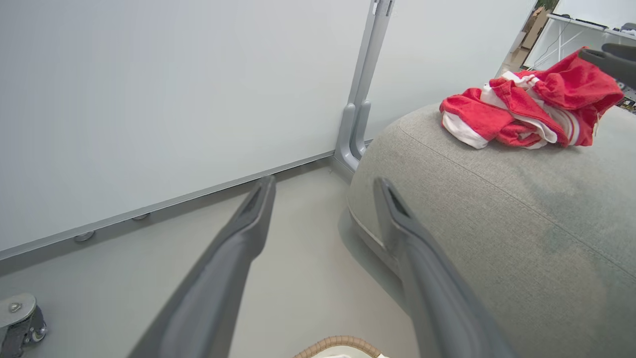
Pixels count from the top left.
**400 millimeters — is the spot at pixel [339, 94] closer than that to the camera? Return JSON.**
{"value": false}

**If you stretched a string from the spot at pixel [207, 164] straight to the spot at pixel [231, 72], how long would it be in millimeters? Return JSON.**
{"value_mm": 208}

**the spot at pixel [300, 198] vs the spot at pixel [57, 311], which is further away
Return JSON.**
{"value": "spot at pixel [300, 198]"}

**Any idea how far the spot at pixel [312, 223] is from the spot at pixel [300, 198] in millimeters? Return JSON.**
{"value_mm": 96}

**Which is further into the scene, the spot at pixel [207, 164] or the spot at pixel [312, 223]? Return JSON.**
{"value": "spot at pixel [312, 223]"}

**How far off is the spot at pixel [368, 122] from whoever took this picture in millimeters? Return JSON.**
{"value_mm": 810}

**How much distance separates the camera from the spot at pixel [231, 72] in millimeters? Return JSON.**
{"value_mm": 449}

